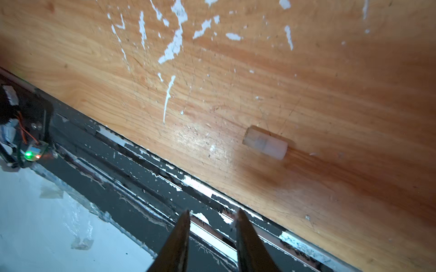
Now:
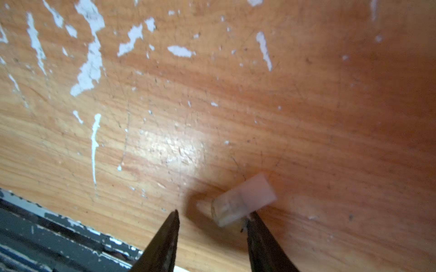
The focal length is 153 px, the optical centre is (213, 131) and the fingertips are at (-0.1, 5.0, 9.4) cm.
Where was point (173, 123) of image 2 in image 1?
[222, 83]
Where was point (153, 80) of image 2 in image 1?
[213, 54]
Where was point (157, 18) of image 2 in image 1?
[221, 15]
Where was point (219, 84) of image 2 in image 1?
[256, 58]
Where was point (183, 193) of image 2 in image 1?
[222, 132]
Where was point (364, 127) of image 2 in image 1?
[353, 90]
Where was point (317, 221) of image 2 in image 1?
[315, 157]
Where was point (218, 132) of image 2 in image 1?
[252, 90]
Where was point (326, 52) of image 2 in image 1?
[331, 39]
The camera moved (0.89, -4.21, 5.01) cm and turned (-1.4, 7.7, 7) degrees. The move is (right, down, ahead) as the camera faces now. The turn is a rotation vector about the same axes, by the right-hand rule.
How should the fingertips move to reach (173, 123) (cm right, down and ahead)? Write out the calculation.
In image 1: (222, 83)
Lens distortion: small, but non-square pixels can throw off triangulation
Estimated depth ≈ 9.7 cm
Right of the camera = (x − centre x) × depth / focal length = (173 − 213) × 9.7 / 153 = -2.5 cm
Down from the camera = (y − centre y) × depth / focal length = (123 − 131) × 9.7 / 153 = -0.5 cm
From the fingertips = (right, down, depth) − fingertips = (-2.5, -0.5, 9.7) − (-0.1, 5.0, 9.4) = (-2.4, -5.5, 0.3) cm
Is that point where the fingertips would close? no
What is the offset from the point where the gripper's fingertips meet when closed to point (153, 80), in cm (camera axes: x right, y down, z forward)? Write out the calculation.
In image 1: (213, 54)
Lens distortion: small, but non-square pixels can throw off triangulation
Estimated depth ≈ 9.4 cm
Right of the camera = (x − centre x) × depth / focal length = (153 − 213) × 9.4 / 153 = -3.7 cm
Down from the camera = (y − centre y) × depth / focal length = (80 − 131) × 9.4 / 153 = -3.1 cm
From the fingertips = (right, down, depth) − fingertips = (-3.7, -3.1, 9.4) − (-0.1, 5.0, 9.4) = (-3.6, -8.1, 0.0) cm
Is that point where the fingertips would close? no
